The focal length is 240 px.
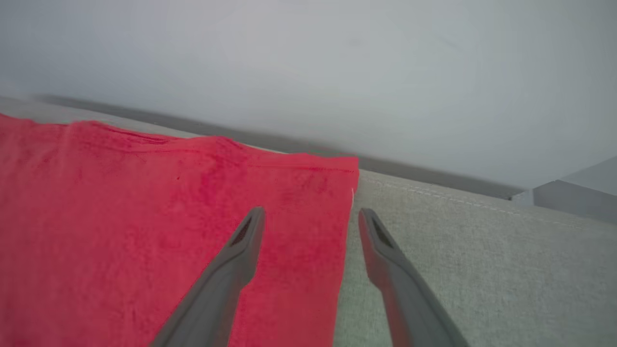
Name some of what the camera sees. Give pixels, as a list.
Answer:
- bare pale wall (308, 58)

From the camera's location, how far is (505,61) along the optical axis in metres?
0.177
